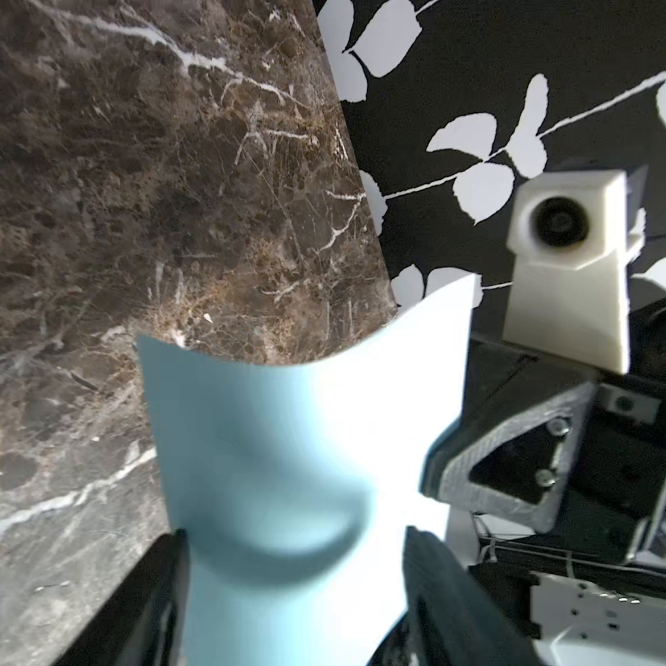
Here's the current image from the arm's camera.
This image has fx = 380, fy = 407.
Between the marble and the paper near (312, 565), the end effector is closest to the paper.
